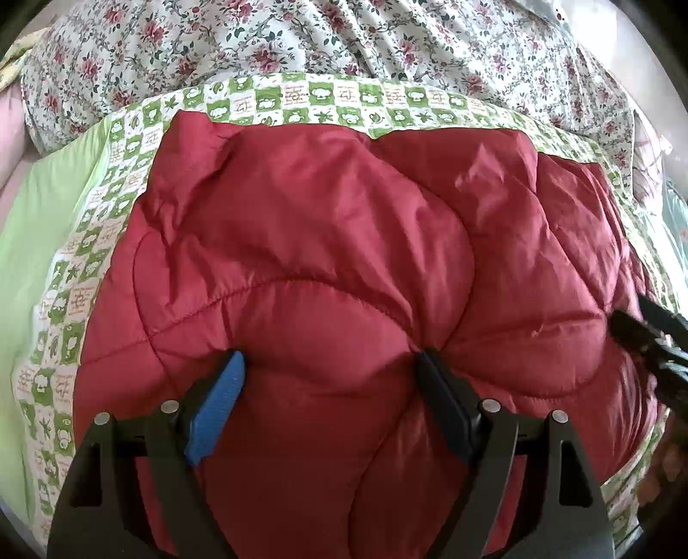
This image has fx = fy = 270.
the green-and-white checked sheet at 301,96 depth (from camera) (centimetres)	32.7
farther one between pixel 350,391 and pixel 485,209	pixel 485,209
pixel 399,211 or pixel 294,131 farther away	pixel 294,131
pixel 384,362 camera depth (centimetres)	10.3
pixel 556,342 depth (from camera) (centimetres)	8.8
